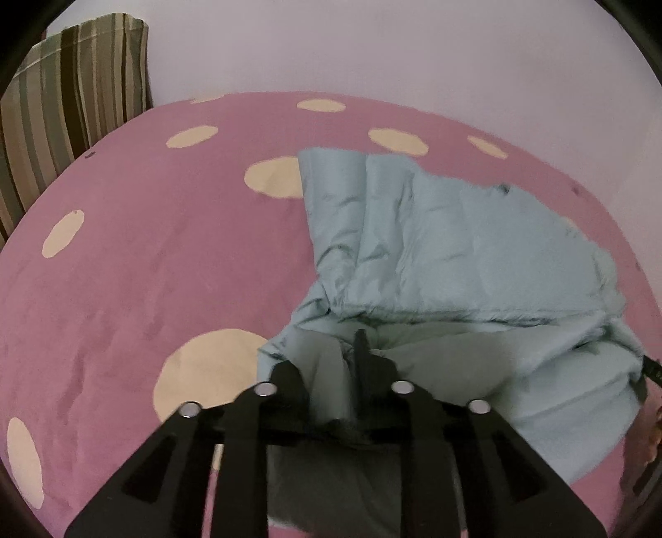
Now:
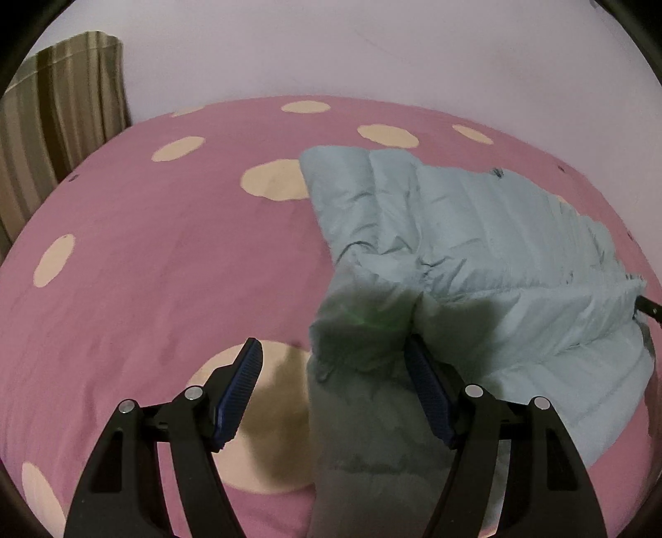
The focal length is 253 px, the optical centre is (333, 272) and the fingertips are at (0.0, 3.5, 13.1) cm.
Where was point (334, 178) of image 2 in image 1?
[326, 181]
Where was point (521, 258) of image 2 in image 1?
[506, 278]
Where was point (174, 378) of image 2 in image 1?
[155, 355]
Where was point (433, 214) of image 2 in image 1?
[423, 224]
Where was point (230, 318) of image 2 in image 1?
[212, 304]
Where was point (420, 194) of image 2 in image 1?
[413, 203]
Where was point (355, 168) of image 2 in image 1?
[348, 172]
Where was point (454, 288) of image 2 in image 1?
[427, 300]
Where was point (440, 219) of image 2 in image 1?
[429, 229]
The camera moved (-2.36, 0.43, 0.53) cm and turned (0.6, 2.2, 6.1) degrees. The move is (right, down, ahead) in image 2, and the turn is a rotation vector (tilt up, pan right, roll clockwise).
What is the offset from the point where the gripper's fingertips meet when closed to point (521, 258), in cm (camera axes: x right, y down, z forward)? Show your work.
In image 1: (506, 278)
Lens distortion: too large to triangulate
Estimated depth ≈ 18.7 cm
Right of the camera ≈ 17.6 cm
Down from the camera ≈ -1.4 cm
From the fingertips = (right, down, depth) - fingertips = (17.6, -1.4, 18.7) - (0.0, 3.5, 13.1) = (17.6, -4.9, 5.6) cm
Would closing now pinch that exact spot? no
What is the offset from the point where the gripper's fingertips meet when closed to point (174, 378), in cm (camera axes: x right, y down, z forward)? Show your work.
In image 1: (155, 355)
Lens distortion: too large to triangulate
Estimated depth ≈ 13.7 cm
Right of the camera ≈ -10.8 cm
Down from the camera ≈ 7.2 cm
From the fingertips = (right, down, depth) - fingertips = (-10.8, 7.2, 13.7) - (0.0, 3.5, 13.1) = (-10.8, 3.7, 0.6) cm
Would closing now pinch that exact spot? no
